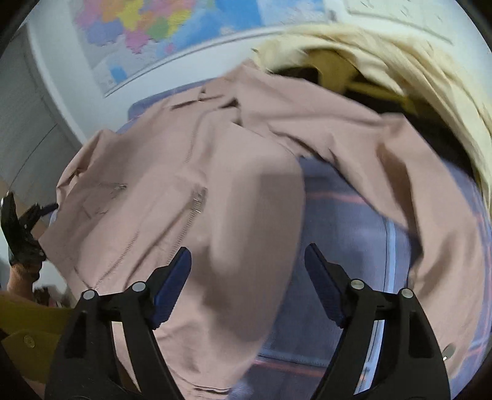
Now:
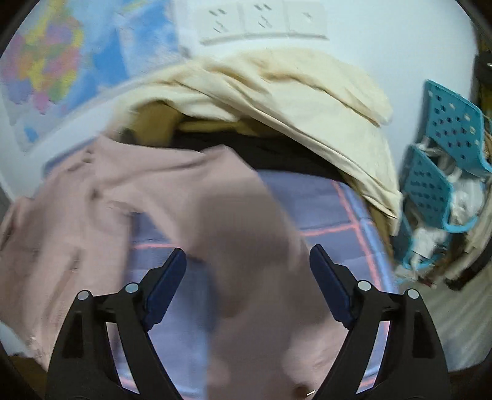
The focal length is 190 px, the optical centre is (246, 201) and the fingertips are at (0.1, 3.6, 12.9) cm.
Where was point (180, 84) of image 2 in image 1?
[346, 43]
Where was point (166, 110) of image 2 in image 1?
[343, 61]
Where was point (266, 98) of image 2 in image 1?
[446, 88]
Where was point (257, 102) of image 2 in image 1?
[440, 89]
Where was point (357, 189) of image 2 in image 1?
[480, 187]
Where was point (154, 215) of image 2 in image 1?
[344, 162]
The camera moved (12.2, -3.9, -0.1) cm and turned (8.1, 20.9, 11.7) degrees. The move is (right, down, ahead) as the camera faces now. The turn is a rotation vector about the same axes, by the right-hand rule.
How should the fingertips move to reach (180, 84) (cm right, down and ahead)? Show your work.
In image 1: (346, 43)
Lens distortion: too large to triangulate
Estimated depth ~ 20.4 cm
Right of the camera ~ -8.6 cm
Down from the camera ~ -15.5 cm
From the fingertips = (right, down, depth) - fingertips = (-8.6, -15.5, 20.4) - (0.1, 3.6, 12.9) = (-8.7, -19.1, 7.5) cm
If I closed now, would that point be between the fingertips? no
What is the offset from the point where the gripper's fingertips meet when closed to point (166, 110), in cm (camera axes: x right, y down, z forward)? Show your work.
In image 1: (343, 61)
Lens distortion: too large to triangulate
Estimated depth ~ 20.3 cm
Right of the camera ~ -10.0 cm
Down from the camera ~ -11.6 cm
From the fingertips = (right, down, depth) - fingertips = (-10.0, -11.6, 20.3) - (0.1, 3.6, 12.9) = (-10.1, -15.2, 7.4) cm
If I closed now, would that point be between the fingertips? no
